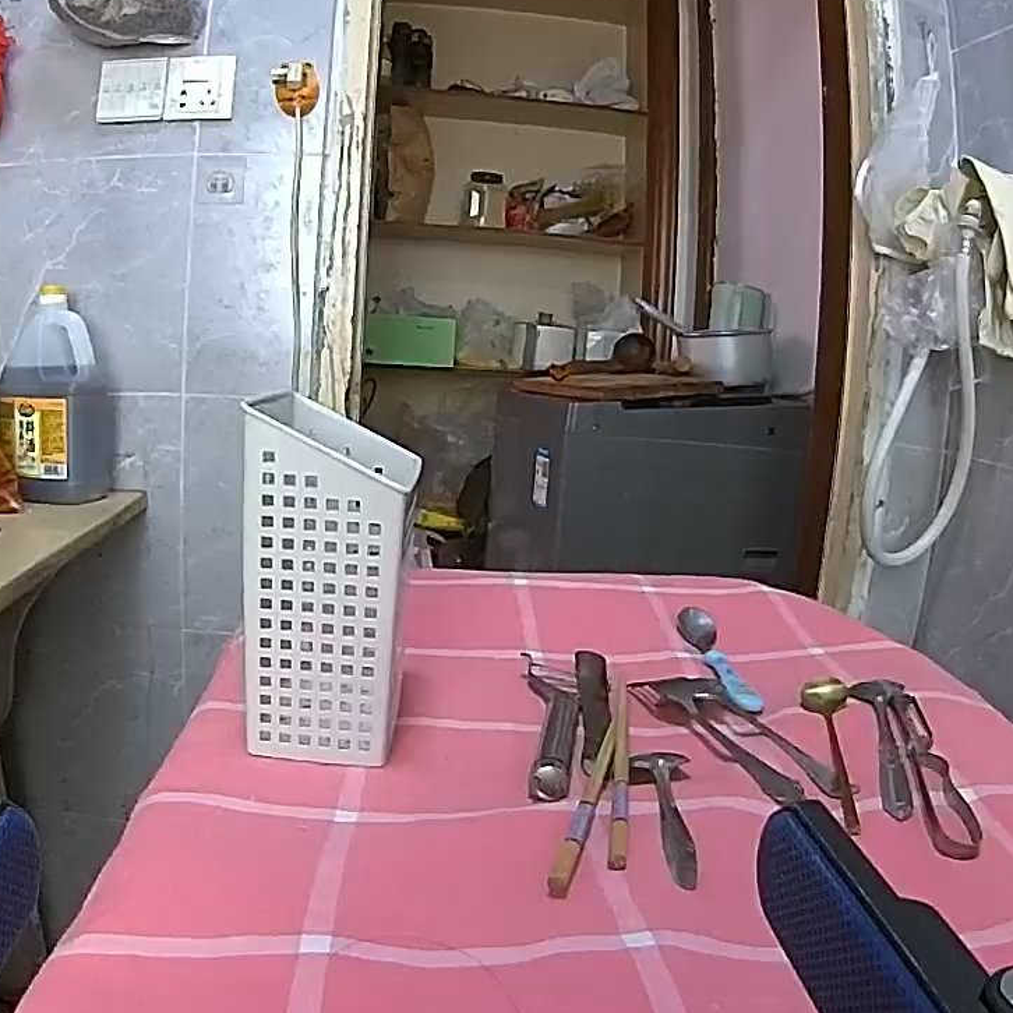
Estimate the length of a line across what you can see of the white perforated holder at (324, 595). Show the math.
Real size ≈ 7.4 cm
Edges: (243, 580), (405, 580)
Size in pixels = 405 - 243 = 162 px
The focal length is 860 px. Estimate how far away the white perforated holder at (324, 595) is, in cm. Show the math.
Distance from the camera = focal length · real size / size in pixels = 860 · 7.4 / 162 = 39.3 cm
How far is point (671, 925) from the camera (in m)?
0.266
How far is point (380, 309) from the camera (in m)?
2.102
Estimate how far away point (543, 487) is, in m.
1.498
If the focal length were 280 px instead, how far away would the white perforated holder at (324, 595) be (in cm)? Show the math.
Distance from the camera = focal length · real size / size in pixels = 280 · 7.4 / 162 = 12.8 cm
